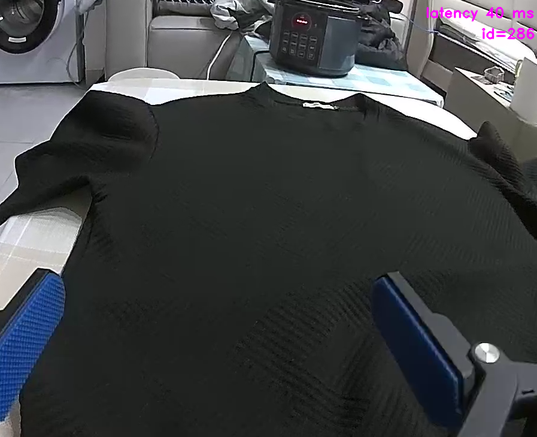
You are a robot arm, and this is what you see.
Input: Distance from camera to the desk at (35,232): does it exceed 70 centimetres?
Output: no
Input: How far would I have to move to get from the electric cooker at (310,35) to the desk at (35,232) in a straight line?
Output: roughly 110.1 centimetres
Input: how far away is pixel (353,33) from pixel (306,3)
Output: roughly 19.6 centimetres
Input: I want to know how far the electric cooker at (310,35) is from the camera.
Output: roughly 114.6 centimetres
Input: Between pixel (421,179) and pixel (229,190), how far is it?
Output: roughly 30.6 centimetres
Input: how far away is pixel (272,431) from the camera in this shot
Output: roughly 23.1 centimetres
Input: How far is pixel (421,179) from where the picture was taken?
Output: roughly 53.7 centimetres
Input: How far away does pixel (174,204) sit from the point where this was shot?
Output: roughly 38.5 centimetres
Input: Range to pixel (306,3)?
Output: roughly 112.8 centimetres
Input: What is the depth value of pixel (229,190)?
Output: roughly 42.3 centimetres
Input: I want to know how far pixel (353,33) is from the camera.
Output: roughly 117.1 centimetres
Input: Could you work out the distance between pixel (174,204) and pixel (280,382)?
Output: roughly 21.6 centimetres
